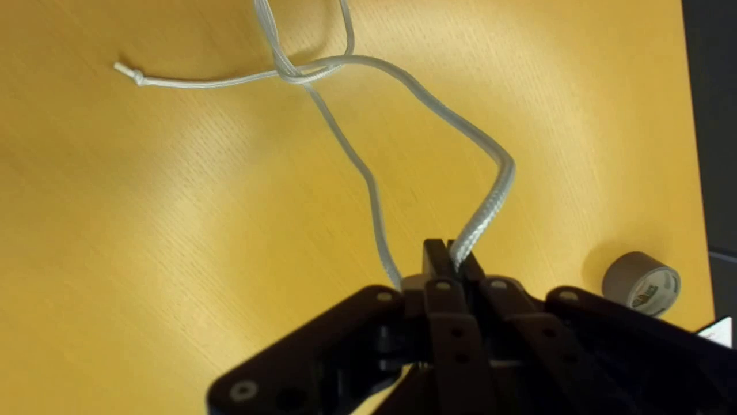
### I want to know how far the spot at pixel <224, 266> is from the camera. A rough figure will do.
Approximately 18 inches.

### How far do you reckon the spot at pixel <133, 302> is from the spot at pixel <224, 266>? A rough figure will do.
~4 inches

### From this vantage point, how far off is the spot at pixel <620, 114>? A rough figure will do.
That's 20 inches.

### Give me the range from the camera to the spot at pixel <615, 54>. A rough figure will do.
Roughly 19 inches.

